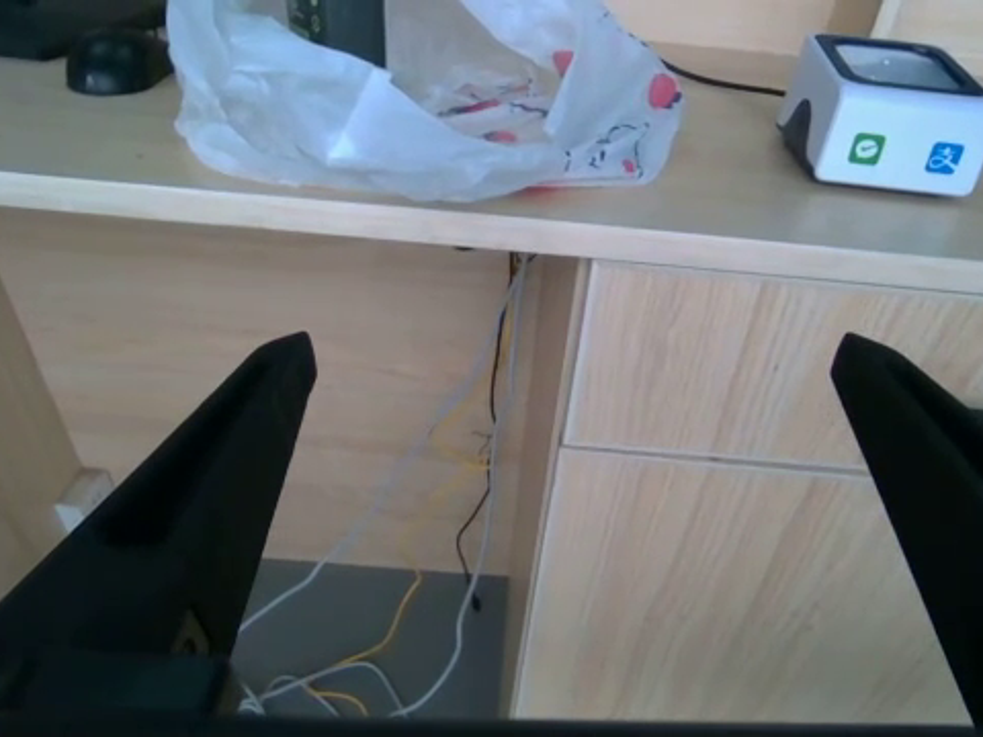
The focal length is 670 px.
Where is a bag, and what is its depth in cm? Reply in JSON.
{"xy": [523, 99], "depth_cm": 46.0}
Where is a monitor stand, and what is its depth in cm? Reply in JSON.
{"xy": [23, 29], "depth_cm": 49.7}
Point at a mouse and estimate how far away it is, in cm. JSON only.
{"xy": [117, 60], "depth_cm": 41.8}
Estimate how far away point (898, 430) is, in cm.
10.8
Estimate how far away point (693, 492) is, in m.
0.450
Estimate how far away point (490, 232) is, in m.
0.330
